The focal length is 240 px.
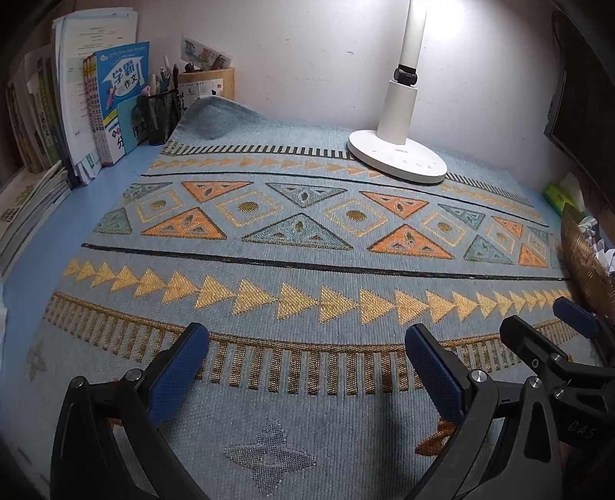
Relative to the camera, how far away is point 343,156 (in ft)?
0.99

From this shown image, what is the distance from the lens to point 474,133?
341 mm

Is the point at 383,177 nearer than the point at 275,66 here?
Yes

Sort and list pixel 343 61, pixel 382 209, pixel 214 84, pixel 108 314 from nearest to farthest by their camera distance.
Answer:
1. pixel 108 314
2. pixel 382 209
3. pixel 214 84
4. pixel 343 61

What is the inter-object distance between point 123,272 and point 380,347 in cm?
19.6

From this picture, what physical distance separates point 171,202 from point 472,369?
0.30 m

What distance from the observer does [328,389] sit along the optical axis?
112 mm

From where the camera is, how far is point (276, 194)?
0.742 feet

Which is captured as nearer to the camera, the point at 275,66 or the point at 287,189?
the point at 287,189

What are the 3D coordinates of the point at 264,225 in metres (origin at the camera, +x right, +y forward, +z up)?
(-0.034, 0.194, 0.026)

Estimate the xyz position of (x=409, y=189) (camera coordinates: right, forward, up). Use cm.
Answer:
(12.7, 25.9, 8.1)

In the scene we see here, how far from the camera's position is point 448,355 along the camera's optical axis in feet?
0.25

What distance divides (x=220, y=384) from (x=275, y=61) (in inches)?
17.09

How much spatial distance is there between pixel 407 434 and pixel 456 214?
239 millimetres

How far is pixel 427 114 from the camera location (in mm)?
337

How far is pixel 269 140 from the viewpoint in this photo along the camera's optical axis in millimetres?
324

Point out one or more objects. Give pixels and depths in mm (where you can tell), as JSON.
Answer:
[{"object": "black mesh pen cup", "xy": [159, 115]}, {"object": "green box", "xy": [557, 194]}, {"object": "patterned blue cloth", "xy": [307, 246], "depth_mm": 182}, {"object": "small wooden box", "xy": [207, 82], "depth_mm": 254}, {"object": "worktop", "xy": [46, 246]}]

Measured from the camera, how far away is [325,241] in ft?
0.61
